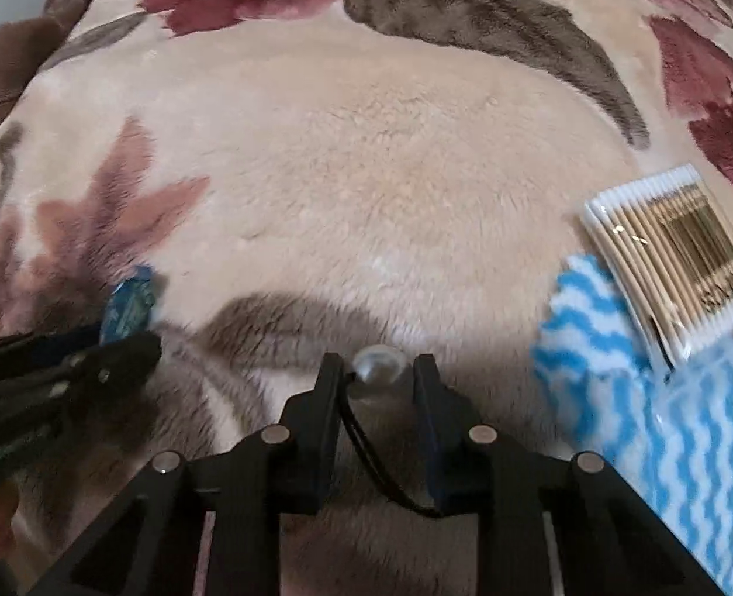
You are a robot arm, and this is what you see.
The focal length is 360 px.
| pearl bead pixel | 378,367 |
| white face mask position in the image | Not in view |
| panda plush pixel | Panda plush not visible |
